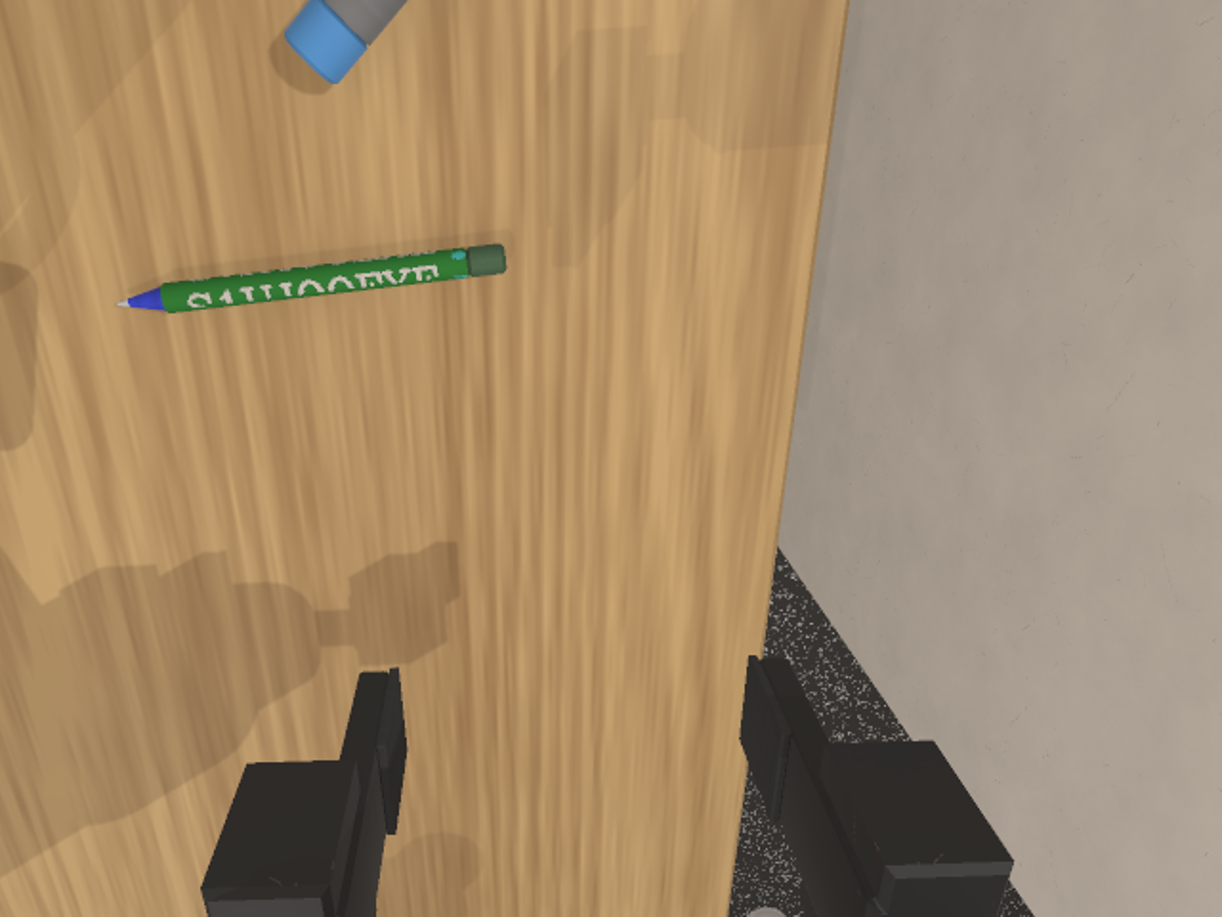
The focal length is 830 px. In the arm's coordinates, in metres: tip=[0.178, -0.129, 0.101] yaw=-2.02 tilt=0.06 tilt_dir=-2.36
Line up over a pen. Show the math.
Pen: at (323, 279)
Going straight down, the gripper lands at: (523, 450)
Error right in the picture ~ -0.051 m
Error up in the picture ~ 0.054 m
Picture right, in the arm's axes = (cos(yaw), sin(yaw)) = (cos(-2.02), sin(-2.02)) = (-0.434, -0.901)
Picture up, in the arm's axes = (-sin(yaw), cos(yaw)) = (0.901, -0.434)
Move = error right * picture right + error up * picture up = -0.051 * (-0.434, -0.901) + 0.054 * (0.901, -0.434) = (0.071, 0.023) m
Goal = tip + move = (0.178, -0.129) + (0.071, 0.023) = (0.249, -0.106) m
Length of the move = sqrt(0.071**2 + 0.023**2) = 0.075 m
Lined up already (within 0.02 m)? 0.075 >= 0.02, so no
